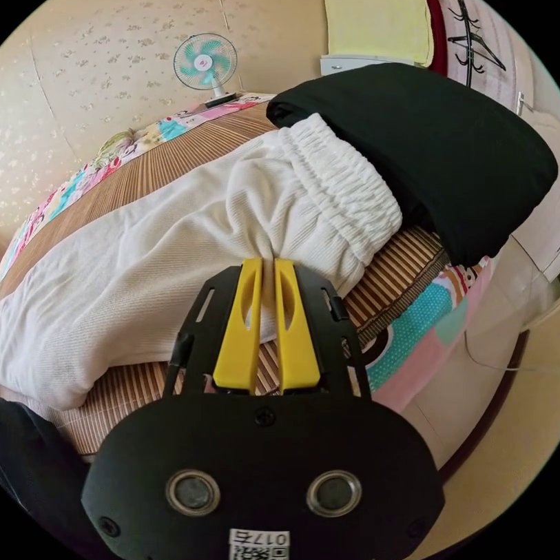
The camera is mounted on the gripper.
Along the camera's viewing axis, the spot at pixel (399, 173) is 14.7 centimeters out.
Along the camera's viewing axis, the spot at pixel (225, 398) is 5.0 centimeters out.
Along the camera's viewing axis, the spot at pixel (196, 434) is 4.0 centimeters out.
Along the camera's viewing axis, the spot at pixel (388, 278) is 16.9 centimeters out.
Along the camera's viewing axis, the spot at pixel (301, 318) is 8.4 centimeters out.
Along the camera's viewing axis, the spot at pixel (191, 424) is 4.2 centimeters out.
